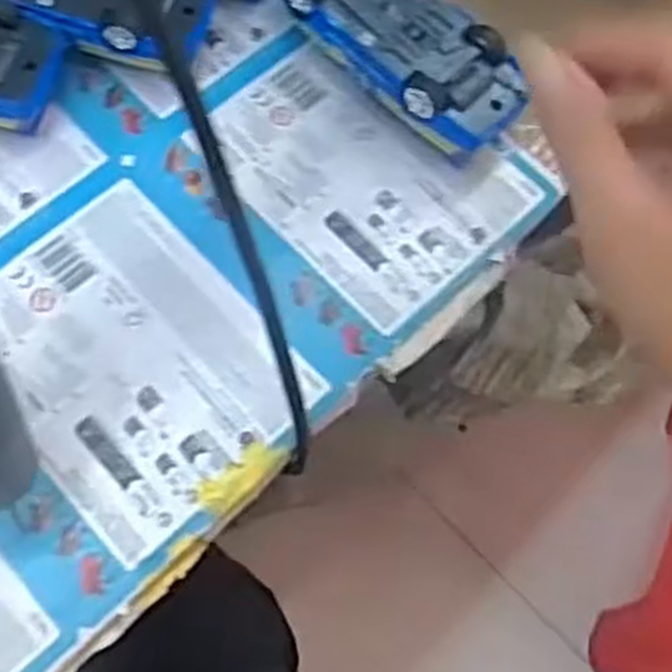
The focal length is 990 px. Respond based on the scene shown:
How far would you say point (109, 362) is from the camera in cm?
40.5

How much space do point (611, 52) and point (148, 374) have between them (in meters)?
0.214

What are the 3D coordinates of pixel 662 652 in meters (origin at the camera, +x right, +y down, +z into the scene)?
(0.335, 0.325, 1.109)

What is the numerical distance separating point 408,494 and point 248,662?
1.557ft

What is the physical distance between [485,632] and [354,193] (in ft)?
2.608

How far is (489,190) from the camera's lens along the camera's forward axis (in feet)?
1.515

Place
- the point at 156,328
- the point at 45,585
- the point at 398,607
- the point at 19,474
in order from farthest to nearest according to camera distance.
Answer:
the point at 398,607, the point at 156,328, the point at 45,585, the point at 19,474

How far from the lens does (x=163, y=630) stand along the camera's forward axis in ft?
2.251

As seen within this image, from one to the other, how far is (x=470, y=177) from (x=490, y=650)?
78.6 cm

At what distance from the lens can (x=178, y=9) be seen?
0.427 m

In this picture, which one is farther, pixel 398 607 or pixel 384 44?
pixel 398 607

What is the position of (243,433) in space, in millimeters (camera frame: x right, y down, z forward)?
(-38, 39, 402)

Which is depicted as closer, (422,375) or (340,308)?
(340,308)

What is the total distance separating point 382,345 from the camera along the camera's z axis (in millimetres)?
422

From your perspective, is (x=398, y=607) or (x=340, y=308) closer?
(x=340, y=308)

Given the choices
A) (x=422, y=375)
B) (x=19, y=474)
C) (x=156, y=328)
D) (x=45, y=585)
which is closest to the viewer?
(x=19, y=474)

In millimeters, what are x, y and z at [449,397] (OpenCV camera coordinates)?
(71, 38, 646)

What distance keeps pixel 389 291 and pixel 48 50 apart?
183mm

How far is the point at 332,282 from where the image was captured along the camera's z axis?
431mm

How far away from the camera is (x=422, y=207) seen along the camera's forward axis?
45.2 cm

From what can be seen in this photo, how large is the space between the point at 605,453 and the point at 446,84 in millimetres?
763

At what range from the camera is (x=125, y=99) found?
0.451m

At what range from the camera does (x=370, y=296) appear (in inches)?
16.95
